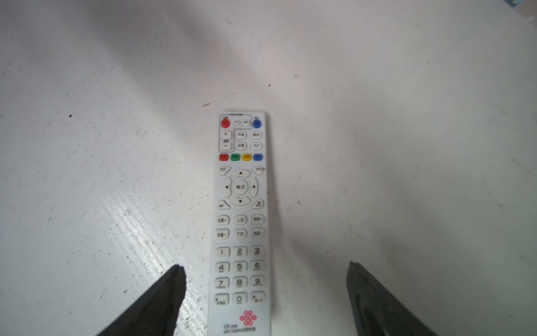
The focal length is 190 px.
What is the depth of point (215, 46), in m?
0.219
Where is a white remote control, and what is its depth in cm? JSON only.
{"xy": [239, 292], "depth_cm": 15.4}
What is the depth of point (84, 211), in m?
0.172
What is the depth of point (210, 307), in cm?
14.9
